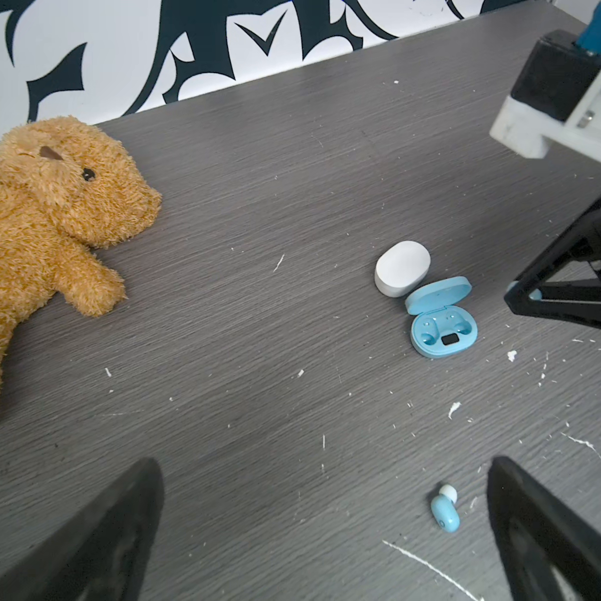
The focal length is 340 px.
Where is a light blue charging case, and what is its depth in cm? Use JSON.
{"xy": [443, 326], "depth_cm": 30.5}
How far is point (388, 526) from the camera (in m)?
0.248
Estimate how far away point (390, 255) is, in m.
0.336
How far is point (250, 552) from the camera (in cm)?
24.3
